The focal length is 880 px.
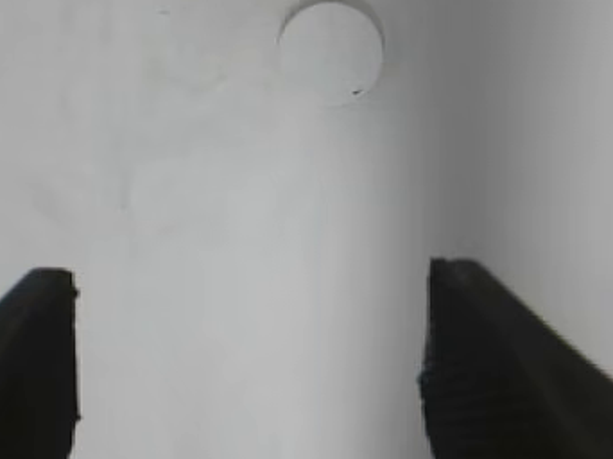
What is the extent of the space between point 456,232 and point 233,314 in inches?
3.65

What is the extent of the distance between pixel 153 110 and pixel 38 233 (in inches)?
2.73

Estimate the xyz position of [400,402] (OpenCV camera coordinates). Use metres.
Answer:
(0.037, 0.068, 0.359)

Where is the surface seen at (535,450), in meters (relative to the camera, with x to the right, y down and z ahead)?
(0.021, 0.020, 0.086)

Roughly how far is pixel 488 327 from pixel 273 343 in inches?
10.22

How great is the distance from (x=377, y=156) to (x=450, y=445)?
22.5 cm

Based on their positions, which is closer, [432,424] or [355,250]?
[432,424]

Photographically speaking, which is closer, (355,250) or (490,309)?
(490,309)

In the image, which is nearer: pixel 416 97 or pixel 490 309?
pixel 490 309

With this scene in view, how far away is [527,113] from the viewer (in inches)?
12.77

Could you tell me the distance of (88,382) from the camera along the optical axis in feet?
1.195

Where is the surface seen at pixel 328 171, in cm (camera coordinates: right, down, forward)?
(0.9, -2.2, 33.4)

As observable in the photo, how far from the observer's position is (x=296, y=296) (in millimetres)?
349

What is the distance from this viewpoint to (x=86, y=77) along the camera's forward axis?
32.8cm

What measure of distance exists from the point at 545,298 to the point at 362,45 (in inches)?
4.68

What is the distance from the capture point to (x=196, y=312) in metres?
0.354

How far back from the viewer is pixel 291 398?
1.187 ft

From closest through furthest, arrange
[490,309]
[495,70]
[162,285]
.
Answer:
[490,309] → [495,70] → [162,285]

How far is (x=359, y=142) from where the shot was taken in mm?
331

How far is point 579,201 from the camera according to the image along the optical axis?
33.3 cm

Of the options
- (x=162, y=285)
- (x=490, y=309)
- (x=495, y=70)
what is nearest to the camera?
(x=490, y=309)

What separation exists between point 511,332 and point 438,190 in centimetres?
23.7

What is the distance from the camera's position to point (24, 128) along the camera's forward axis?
1.099 feet
